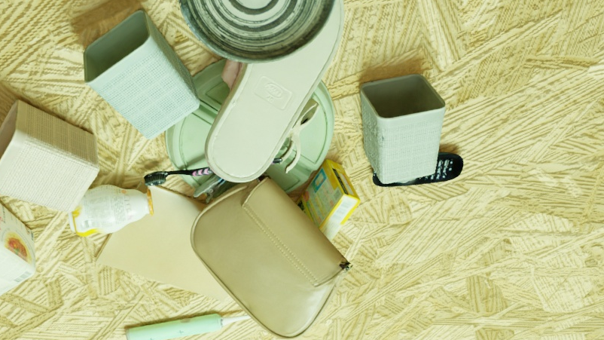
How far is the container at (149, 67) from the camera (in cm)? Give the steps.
Opposite edges: (105, 33), (172, 126)
Real span: about 13.3 cm
Span in pixels = sqrt((172 - 105)^2 + (126 - 33)^2) = 115 px
Focal length: about 690 px
Distance = focal length * real span / span in pixels = 690 * 13.3 / 115 = 79.8 cm
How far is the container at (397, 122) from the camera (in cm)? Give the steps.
Opposite edges: (402, 76), (402, 183)
Real span: about 14.1 cm
Span in pixels = 183 - 76 = 107 px
Distance = focal length * real span / span in pixels = 690 * 14.1 / 107 = 90.9 cm
